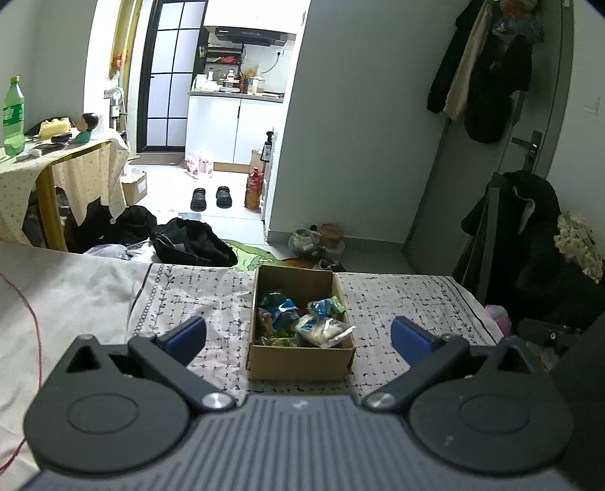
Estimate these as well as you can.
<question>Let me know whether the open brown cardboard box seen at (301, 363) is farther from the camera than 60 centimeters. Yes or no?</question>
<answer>No.</answer>
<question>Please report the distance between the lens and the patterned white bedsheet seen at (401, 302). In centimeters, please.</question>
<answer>Somewhere near 64.3 centimeters.</answer>
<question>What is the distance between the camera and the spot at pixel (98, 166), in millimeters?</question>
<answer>Its depth is about 892 millimeters.</answer>
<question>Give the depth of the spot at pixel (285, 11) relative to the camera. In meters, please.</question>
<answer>I'd estimate 1.881 meters.</answer>
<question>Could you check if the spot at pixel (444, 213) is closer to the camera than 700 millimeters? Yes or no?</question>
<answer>No.</answer>
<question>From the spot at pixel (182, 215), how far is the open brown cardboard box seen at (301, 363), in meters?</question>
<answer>Somewhere around 1.595 meters.</answer>
